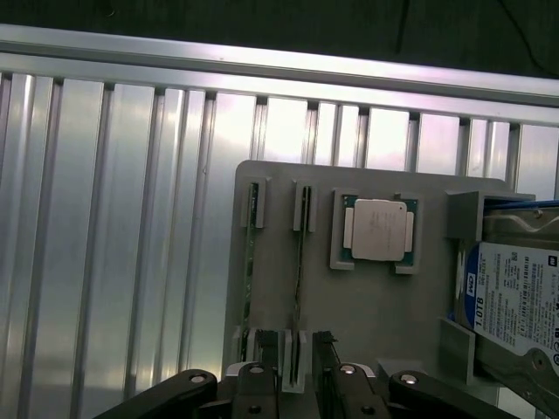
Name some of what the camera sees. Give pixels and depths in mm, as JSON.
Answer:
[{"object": "grey holder plate", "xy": [376, 306], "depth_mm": 255}, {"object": "processor chip", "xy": [380, 229], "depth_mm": 243}, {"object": "silver hard drive", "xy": [514, 306], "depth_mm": 189}]

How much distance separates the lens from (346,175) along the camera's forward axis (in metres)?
0.259

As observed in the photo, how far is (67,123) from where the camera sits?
0.264 metres

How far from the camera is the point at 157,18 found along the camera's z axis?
1.117m

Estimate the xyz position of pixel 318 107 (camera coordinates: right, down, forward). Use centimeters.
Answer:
(3.1, -8.3, 26.8)

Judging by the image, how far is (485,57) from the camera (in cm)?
114.7

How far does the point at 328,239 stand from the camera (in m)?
0.256

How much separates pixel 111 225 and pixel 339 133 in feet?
0.622

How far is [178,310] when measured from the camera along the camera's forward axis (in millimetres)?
262

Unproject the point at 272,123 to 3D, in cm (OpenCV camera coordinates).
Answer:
(-0.5, -7.0, 26.6)

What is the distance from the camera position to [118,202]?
0.865 ft

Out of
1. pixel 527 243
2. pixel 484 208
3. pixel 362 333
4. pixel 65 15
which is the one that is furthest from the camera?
pixel 65 15

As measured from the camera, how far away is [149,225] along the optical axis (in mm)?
264

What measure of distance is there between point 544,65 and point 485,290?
133.1 centimetres

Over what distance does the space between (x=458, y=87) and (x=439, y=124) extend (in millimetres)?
34

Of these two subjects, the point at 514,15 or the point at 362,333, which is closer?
the point at 362,333

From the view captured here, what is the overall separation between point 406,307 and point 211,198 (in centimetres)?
16.8

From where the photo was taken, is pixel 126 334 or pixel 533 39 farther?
pixel 533 39
